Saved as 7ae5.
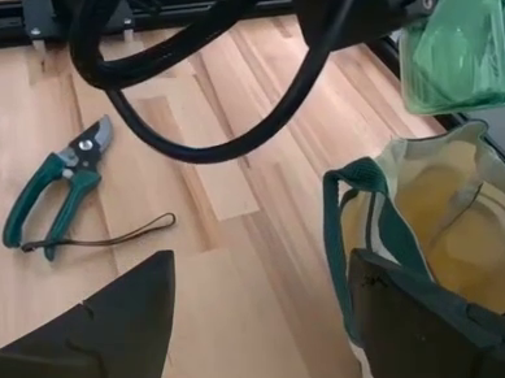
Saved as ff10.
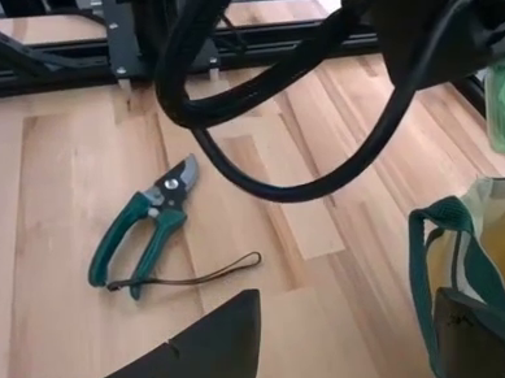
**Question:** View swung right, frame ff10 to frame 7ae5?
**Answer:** yes

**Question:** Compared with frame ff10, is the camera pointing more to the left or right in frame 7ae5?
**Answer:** right

